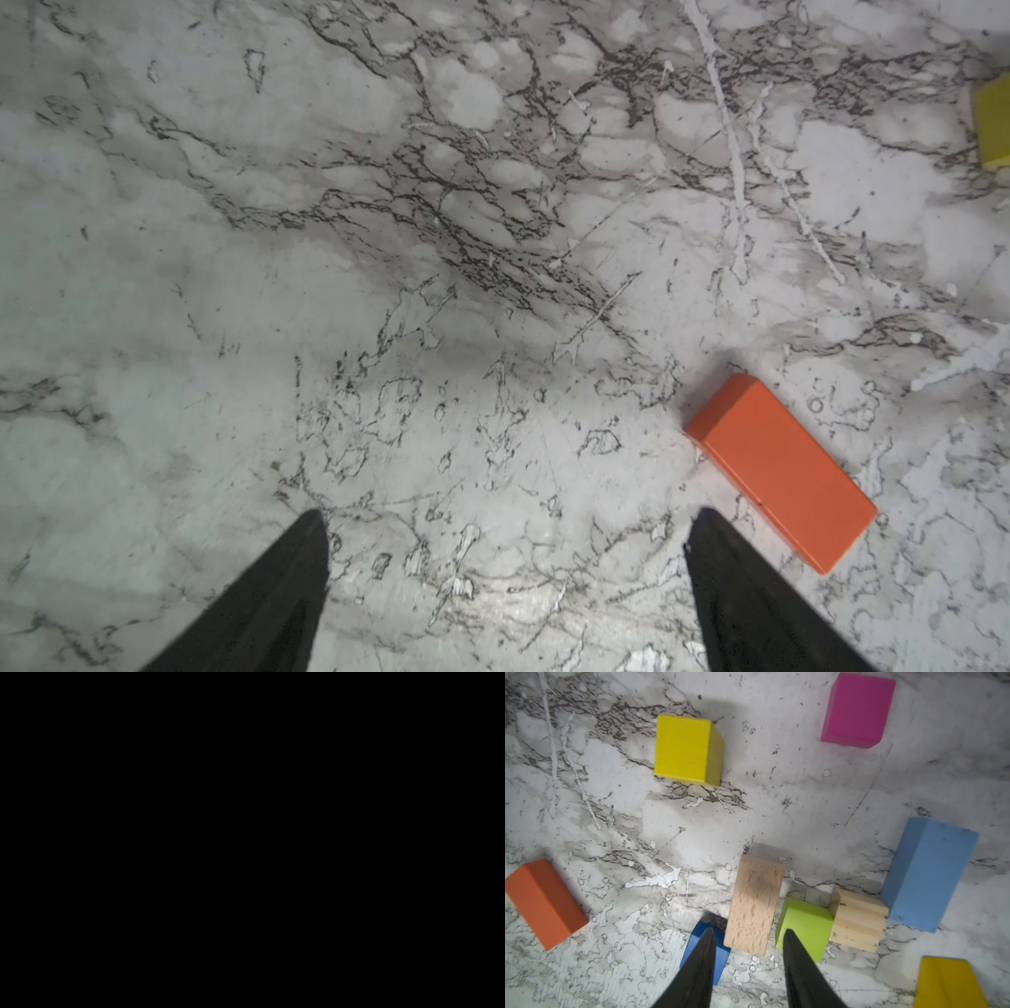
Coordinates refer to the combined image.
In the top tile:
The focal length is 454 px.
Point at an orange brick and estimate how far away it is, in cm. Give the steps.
Position in the image: (782, 479)
Edge pixels: (751, 501), (816, 441)
Size in the image = √((816 − 751)² + (501 − 441)²) = 88 px
Actual size ≈ 3.0 cm
Distance = focal length × actual size ÷ size in the image = 454 × 3.0 ÷ 88 = 15.5 cm
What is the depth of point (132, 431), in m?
0.16
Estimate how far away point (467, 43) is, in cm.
17.9
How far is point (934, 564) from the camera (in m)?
0.17
